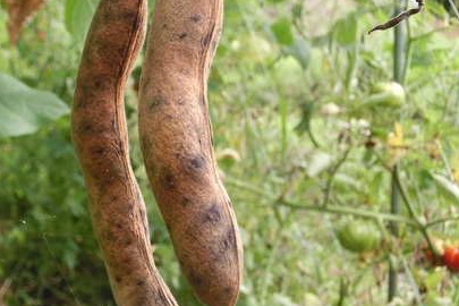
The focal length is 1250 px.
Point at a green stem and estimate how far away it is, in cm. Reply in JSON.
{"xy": [323, 209], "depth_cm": 128.4}
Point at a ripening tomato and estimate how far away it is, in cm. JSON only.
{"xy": [359, 236], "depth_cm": 126.3}
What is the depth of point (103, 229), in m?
0.754
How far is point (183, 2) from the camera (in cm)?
74.2
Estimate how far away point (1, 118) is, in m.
1.301
